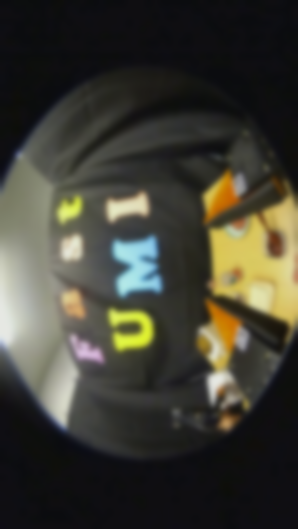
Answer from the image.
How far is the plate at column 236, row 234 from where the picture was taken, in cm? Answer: 45.5 centimeters
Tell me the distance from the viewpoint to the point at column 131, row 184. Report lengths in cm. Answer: 78.5 centimeters
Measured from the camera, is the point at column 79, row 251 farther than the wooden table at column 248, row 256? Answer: yes
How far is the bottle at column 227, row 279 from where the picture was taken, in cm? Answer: 42.8 centimeters
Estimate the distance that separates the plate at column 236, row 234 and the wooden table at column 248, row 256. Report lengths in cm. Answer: 10.8 centimeters
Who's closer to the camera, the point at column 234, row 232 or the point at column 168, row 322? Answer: the point at column 234, row 232
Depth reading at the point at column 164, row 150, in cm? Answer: 64.4 centimeters
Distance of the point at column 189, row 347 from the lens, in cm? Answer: 82.6 centimeters
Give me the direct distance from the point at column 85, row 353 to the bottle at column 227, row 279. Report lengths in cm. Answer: 123.9 centimeters
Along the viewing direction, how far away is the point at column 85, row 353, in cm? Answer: 81.1 centimeters
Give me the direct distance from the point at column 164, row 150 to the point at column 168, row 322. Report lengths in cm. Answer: 115.2 centimeters
